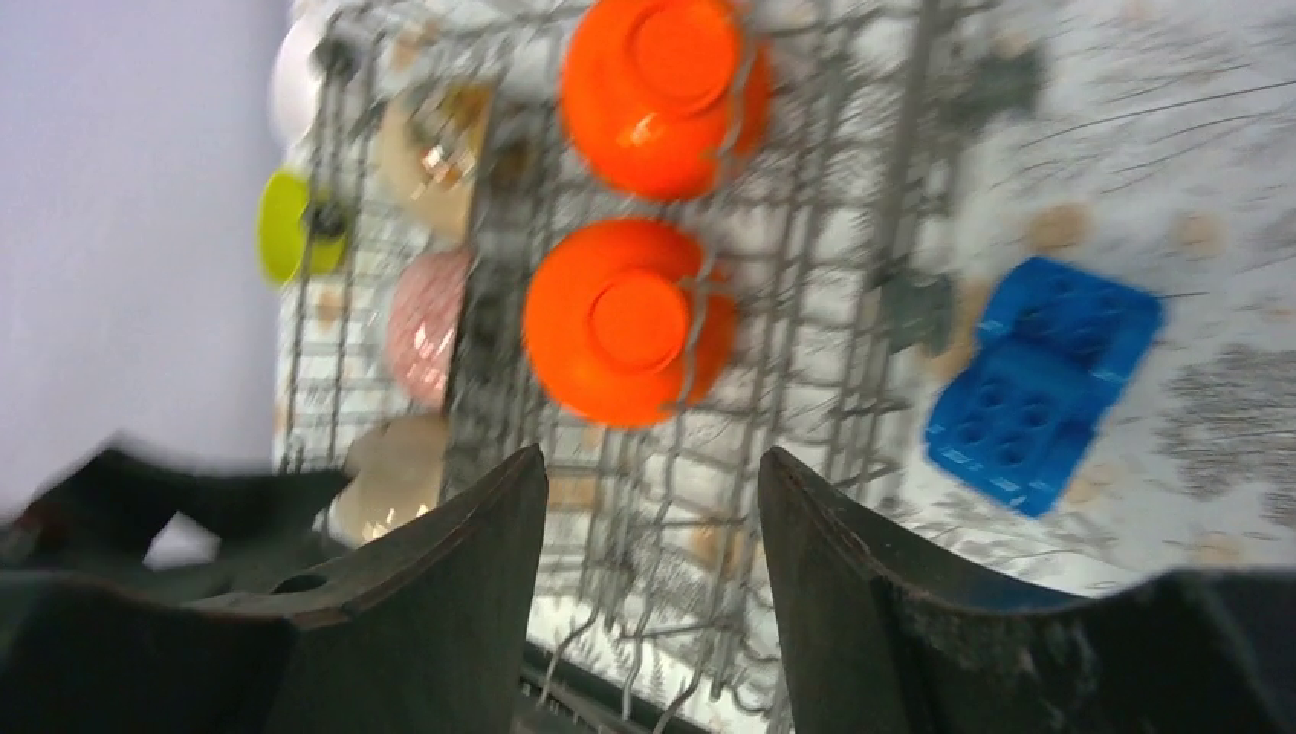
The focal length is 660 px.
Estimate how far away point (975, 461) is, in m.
0.256
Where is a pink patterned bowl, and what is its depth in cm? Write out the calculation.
Pixel: (425, 305)
Endpoints: (406, 392), (432, 252)
Apparent size = √((432 − 406)² + (392 − 252)²) = 142 px
Physical size ≈ 9.2 cm
Depth = focal length × physical size / apparent size = 660 × 9.2 / 142 = 42.8 cm
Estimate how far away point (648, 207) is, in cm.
40.5
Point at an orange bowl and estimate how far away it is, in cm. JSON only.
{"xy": [654, 52], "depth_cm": 28.6}
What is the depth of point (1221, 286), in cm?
23.7
